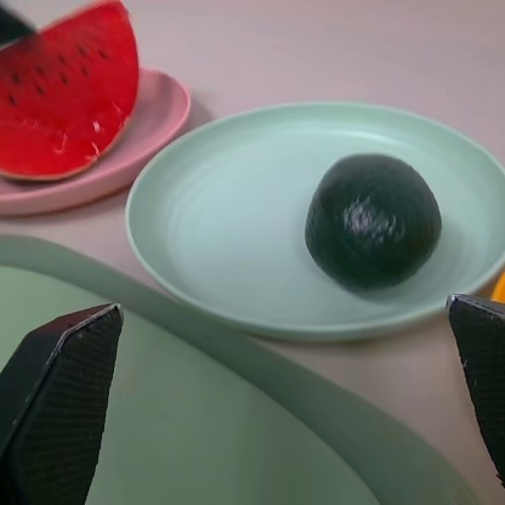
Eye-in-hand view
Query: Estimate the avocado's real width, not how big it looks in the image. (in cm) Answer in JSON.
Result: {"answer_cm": 5.7}
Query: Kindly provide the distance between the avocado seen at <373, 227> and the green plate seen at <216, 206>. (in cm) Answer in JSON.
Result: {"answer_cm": 10.1}
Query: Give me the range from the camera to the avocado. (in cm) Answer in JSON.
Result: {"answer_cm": 19.1}
